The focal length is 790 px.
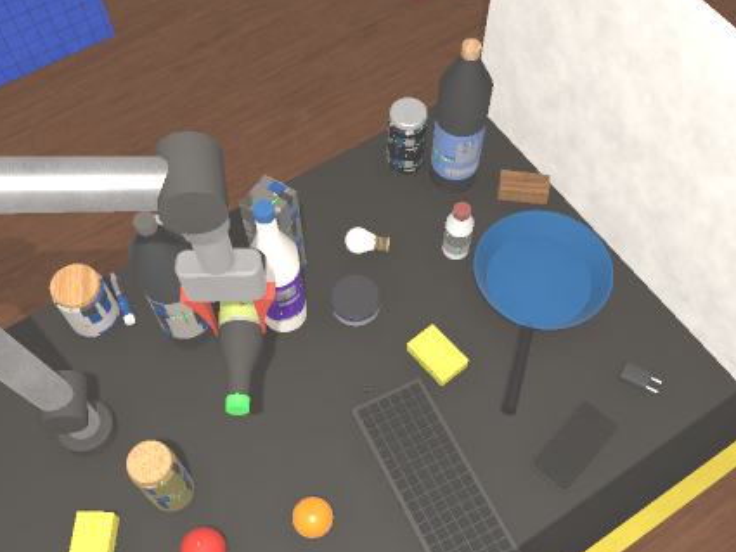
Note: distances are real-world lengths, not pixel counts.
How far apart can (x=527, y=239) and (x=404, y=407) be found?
404 mm

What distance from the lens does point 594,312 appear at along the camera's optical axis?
1.320 m

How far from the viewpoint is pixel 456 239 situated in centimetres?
137.5

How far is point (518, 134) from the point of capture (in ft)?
5.325

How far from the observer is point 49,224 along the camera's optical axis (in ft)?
7.899

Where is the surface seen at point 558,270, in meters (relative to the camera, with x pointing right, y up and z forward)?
(0.340, 0.009, 1.411)

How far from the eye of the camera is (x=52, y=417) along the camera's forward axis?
111.0 cm

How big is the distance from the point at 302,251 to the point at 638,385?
0.608 metres

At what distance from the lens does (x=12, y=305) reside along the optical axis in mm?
2263

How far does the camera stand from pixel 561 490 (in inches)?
47.18

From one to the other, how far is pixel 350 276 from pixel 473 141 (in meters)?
0.313

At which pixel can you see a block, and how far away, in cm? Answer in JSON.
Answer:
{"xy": [523, 187], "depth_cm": 147.3}

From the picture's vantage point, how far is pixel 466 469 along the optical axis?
120.7 centimetres

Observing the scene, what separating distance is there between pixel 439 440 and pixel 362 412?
13.0 centimetres

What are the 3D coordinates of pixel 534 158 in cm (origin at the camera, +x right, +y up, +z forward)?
(33.4, 23.4, 161.4)

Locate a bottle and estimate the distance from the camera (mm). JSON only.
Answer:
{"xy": [279, 270], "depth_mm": 1193}

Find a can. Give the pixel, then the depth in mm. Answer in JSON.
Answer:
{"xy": [355, 300], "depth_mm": 1345}
